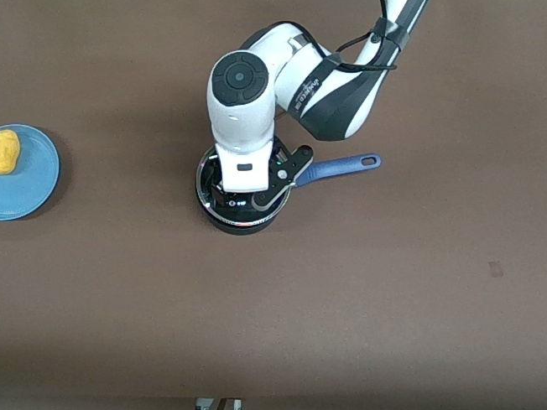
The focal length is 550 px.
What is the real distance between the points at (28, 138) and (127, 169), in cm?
21.3
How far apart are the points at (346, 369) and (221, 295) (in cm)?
25.9
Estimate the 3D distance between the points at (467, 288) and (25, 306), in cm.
82.8
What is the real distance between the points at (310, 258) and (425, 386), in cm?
29.8
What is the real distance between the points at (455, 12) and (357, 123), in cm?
69.2
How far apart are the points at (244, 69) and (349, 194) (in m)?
0.522
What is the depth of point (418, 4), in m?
0.657
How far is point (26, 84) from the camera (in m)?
1.165
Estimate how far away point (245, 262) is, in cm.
104.7
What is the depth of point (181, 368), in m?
0.983
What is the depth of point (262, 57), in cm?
65.5
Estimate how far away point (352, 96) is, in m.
0.663
